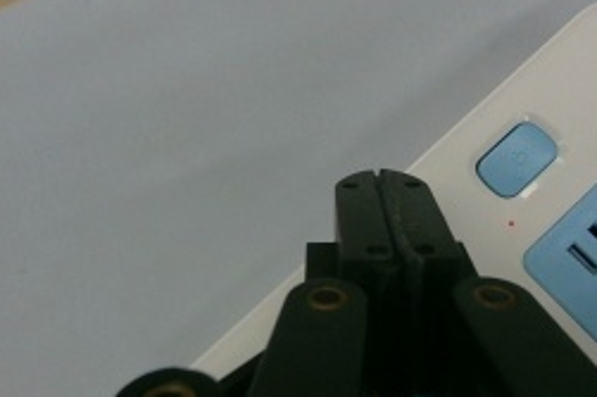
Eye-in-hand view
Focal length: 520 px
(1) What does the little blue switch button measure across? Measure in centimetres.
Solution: 1.2 cm
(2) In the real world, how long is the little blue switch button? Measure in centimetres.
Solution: 1.8 cm
